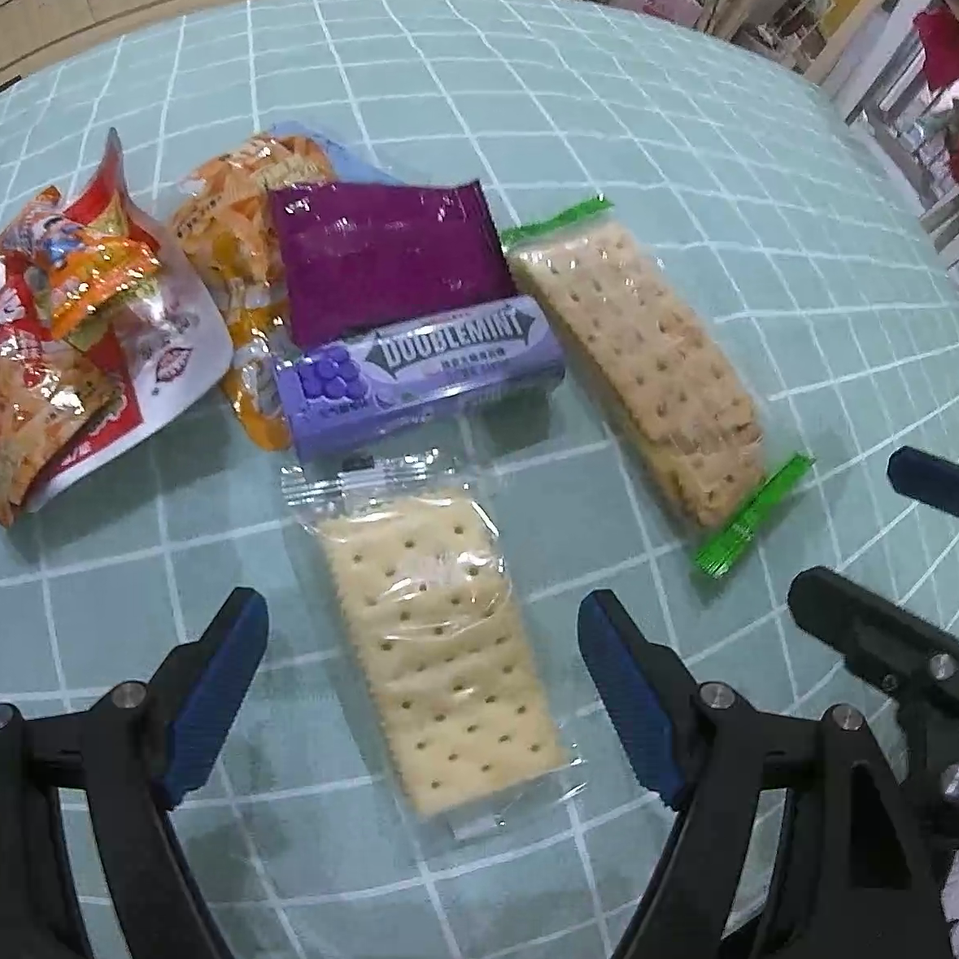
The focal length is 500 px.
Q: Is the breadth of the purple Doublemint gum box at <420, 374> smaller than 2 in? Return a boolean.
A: True
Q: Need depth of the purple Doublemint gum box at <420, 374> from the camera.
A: 126 mm.
